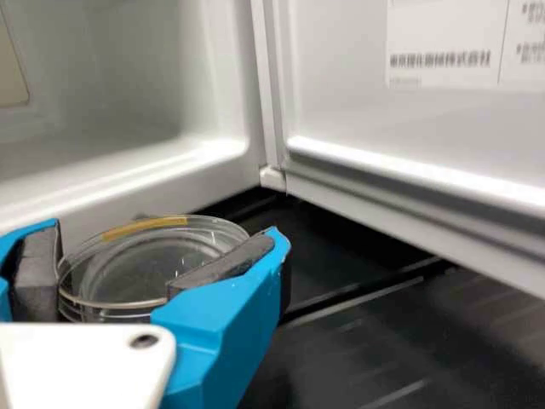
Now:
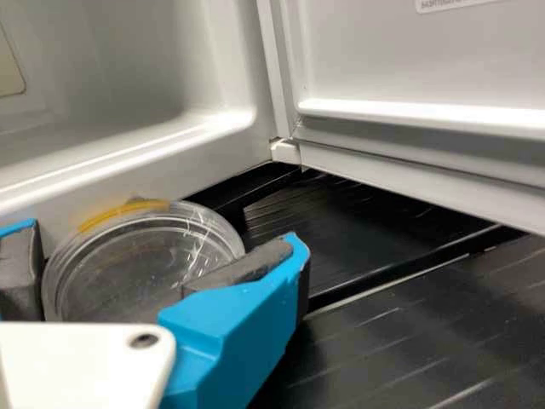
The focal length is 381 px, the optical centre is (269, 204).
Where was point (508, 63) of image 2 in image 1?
[453, 134]
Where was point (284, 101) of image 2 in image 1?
[275, 134]
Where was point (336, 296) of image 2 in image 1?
[313, 308]
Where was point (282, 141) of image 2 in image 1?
[270, 167]
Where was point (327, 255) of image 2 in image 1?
[306, 272]
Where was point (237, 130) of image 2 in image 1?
[231, 157]
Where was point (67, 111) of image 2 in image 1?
[67, 122]
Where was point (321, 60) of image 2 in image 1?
[309, 106]
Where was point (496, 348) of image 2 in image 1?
[437, 356]
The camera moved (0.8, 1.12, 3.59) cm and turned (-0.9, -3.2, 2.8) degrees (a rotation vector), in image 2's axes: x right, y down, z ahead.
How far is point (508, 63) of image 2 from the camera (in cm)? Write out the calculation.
In image 1: (453, 134)
Lens distortion: small
Corrected for the turn = (453, 134) rotated by (0.9, 3.2, -2.8) degrees = (477, 116)
Disparity in y = 116 - 63 = 53 px
Pixels from centre = 116 - 204 = -88 px
Depth = (focal length · move down - pixels from centre · move ahead) / disparity = (381 · 1.12 - (-88) · 3.59) / 53 = (426.72 - (-315.92)) / 53 = 742.64 / 53 = 14.0 cm
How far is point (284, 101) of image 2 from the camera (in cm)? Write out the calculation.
In image 1: (275, 134)
Lens distortion: small
Corrected for the turn = (275, 134) rotated by (0.9, 3.2, -2.8) degrees = (293, 127)
Disparity in y = 127 - 101 = 26 px
Pixels from centre = 127 - 204 = -77 px
Depth = (focal length · move down - pixels from centre · move ahead) / disparity = (381 · 1.12 - (-77) · 3.59) / 26 = (426.72 - (-276.43)) / 26 = 703.15 / 26 = 27.0 cm
